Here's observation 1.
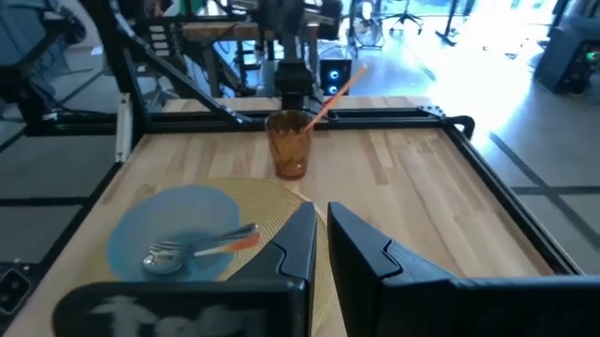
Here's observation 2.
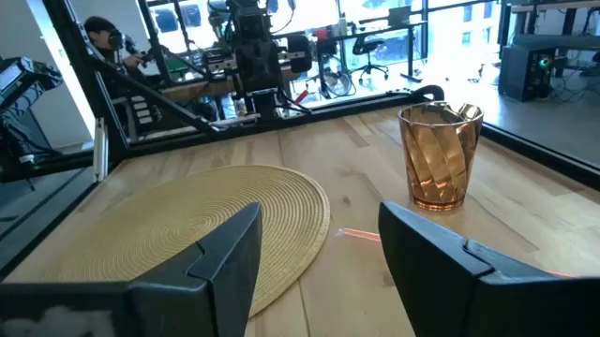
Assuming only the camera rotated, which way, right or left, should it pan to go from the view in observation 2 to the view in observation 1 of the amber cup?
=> right
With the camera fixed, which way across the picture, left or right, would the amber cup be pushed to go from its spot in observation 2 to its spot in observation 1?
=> left
